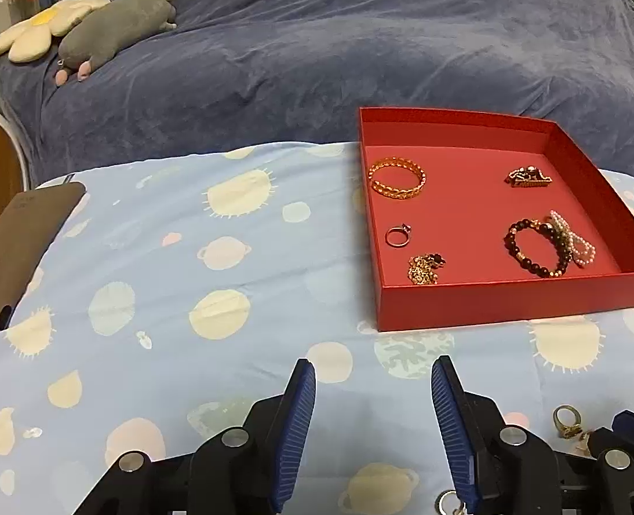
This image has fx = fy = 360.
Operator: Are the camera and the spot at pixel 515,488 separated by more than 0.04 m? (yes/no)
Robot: yes
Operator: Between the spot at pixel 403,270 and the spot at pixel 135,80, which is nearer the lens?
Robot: the spot at pixel 403,270
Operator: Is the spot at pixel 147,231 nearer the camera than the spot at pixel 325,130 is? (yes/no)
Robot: yes
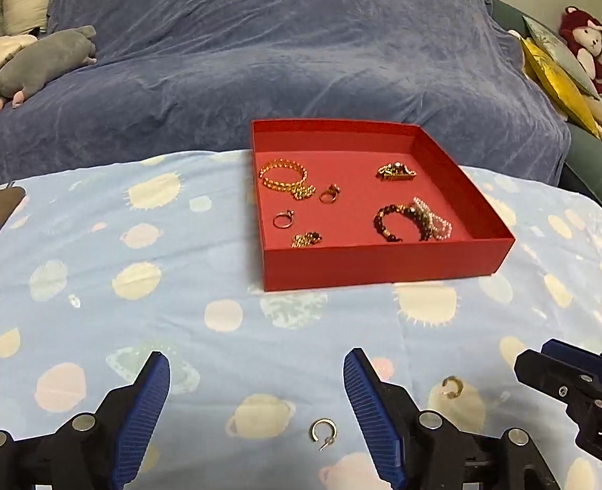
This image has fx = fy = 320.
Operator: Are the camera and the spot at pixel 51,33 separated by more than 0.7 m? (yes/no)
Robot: yes
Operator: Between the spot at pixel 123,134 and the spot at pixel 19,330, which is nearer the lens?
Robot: the spot at pixel 19,330
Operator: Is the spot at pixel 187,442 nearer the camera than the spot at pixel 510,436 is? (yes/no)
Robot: no
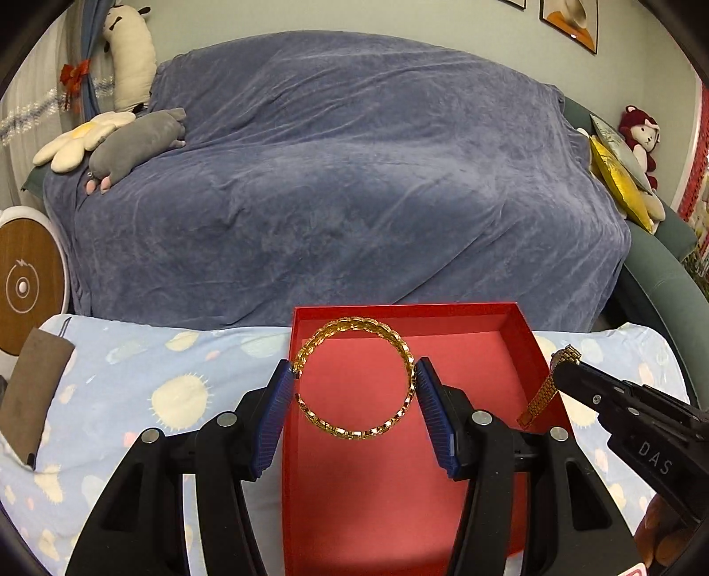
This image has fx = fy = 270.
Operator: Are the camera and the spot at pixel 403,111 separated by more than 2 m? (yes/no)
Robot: no
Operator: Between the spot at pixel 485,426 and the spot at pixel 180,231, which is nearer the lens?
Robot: the spot at pixel 485,426
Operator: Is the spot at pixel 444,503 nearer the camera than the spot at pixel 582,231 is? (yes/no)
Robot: yes
